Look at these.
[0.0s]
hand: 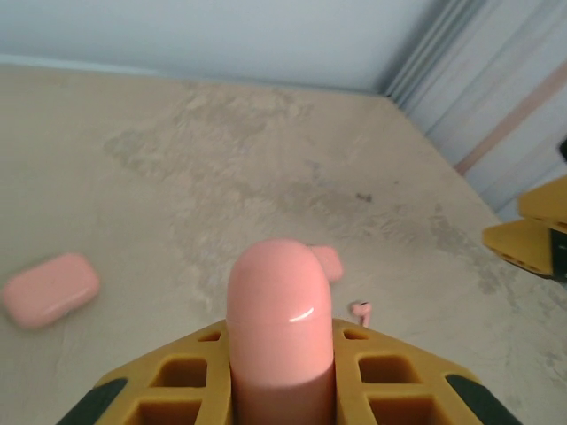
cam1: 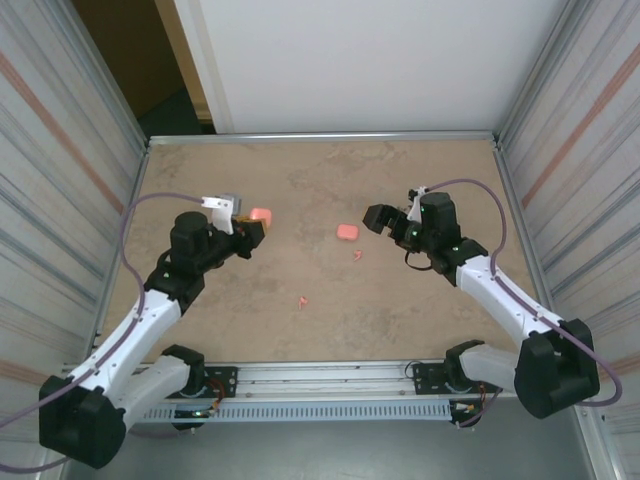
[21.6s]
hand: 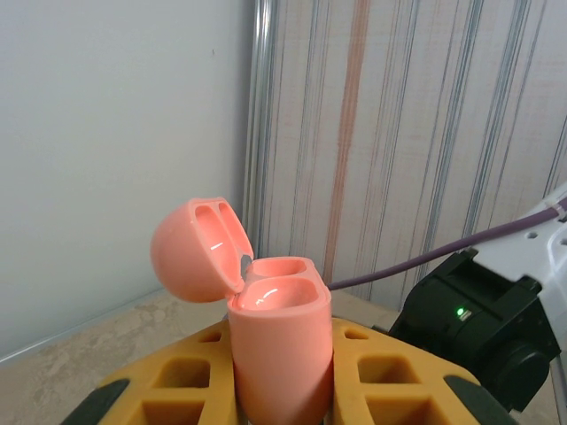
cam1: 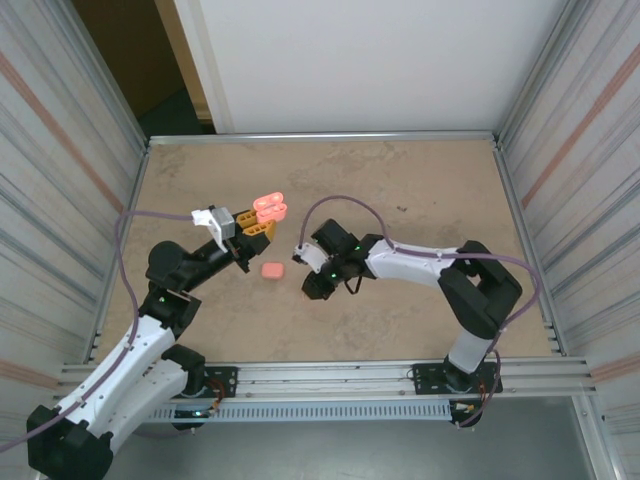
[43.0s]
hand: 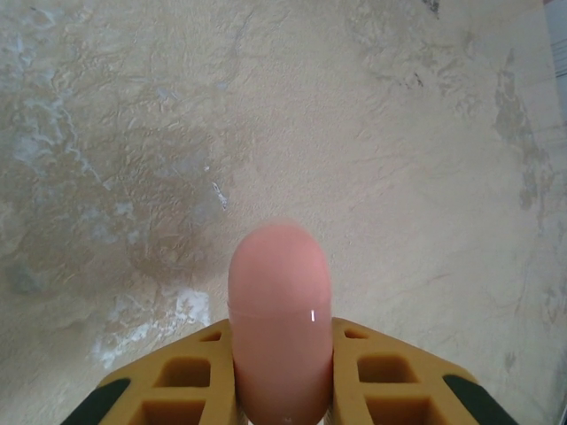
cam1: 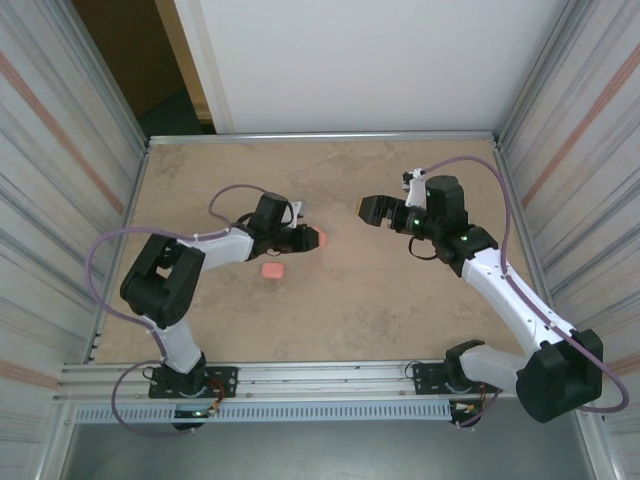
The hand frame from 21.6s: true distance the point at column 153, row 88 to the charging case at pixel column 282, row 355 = 77 cm
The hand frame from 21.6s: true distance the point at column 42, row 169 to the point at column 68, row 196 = 7 cm
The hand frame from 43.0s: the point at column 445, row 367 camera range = 6 cm
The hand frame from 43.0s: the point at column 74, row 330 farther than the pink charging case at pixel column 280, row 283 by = 4 cm
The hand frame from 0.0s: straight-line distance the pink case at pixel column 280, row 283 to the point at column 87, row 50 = 62 cm
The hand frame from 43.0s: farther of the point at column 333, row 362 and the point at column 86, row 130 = The point at column 86, row 130
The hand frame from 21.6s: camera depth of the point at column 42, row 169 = 58 cm
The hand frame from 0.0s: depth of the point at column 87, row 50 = 53 cm
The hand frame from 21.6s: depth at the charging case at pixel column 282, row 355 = 6 cm
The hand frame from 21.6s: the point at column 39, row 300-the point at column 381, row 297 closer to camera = The point at column 39, row 300
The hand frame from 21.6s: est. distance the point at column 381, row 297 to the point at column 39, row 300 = 72 cm
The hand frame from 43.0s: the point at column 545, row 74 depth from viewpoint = 43 cm
